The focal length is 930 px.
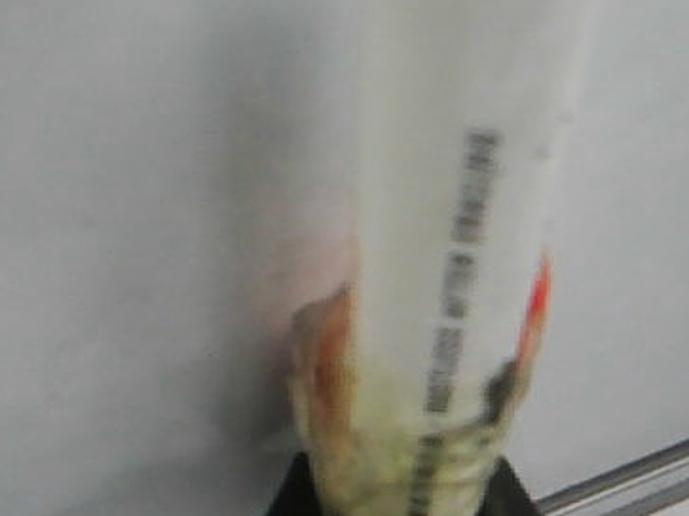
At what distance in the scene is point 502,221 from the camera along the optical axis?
2.47 inches

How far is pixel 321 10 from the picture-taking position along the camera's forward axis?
7.6cm

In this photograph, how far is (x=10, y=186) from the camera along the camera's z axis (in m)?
0.077

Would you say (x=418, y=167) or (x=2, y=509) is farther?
(x=2, y=509)

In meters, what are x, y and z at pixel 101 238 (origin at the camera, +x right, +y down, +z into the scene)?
(-0.021, -0.002, 0.085)

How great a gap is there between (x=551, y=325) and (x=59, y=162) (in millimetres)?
75

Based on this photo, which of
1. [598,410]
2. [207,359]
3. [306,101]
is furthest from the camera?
[598,410]

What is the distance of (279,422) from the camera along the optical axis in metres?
0.118

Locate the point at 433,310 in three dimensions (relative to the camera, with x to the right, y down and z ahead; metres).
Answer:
(0.007, 0.004, 0.069)

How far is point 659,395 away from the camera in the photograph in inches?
6.43

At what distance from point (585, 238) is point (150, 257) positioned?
5.6cm

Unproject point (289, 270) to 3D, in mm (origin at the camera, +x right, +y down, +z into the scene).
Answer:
(-6, 1, 98)

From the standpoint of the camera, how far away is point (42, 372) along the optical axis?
9.5 cm

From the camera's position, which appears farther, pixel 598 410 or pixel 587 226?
pixel 598 410

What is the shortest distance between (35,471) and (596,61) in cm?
7.4

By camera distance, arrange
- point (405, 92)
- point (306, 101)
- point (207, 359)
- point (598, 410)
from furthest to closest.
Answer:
point (598, 410) > point (207, 359) > point (306, 101) > point (405, 92)

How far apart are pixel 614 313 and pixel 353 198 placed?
0.189 feet

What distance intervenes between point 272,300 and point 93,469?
30mm

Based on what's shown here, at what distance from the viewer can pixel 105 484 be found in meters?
0.113

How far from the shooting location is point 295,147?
8.6cm

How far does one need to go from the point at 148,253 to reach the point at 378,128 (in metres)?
0.035

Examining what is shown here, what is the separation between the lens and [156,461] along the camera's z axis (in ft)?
0.375

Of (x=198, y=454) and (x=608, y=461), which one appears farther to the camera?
(x=608, y=461)
